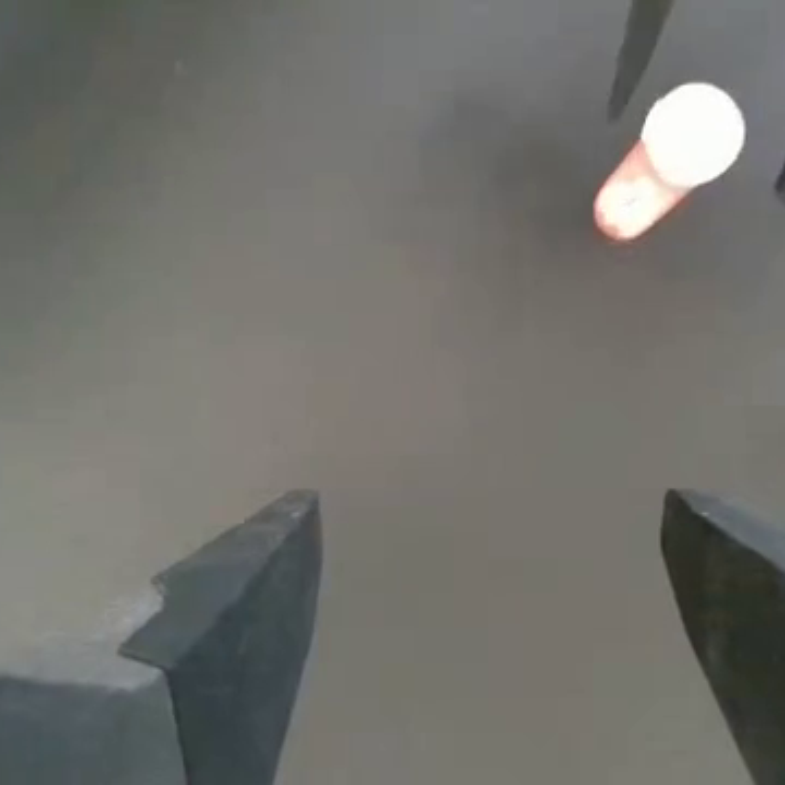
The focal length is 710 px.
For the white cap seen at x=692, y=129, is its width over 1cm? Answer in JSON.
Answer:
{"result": true}
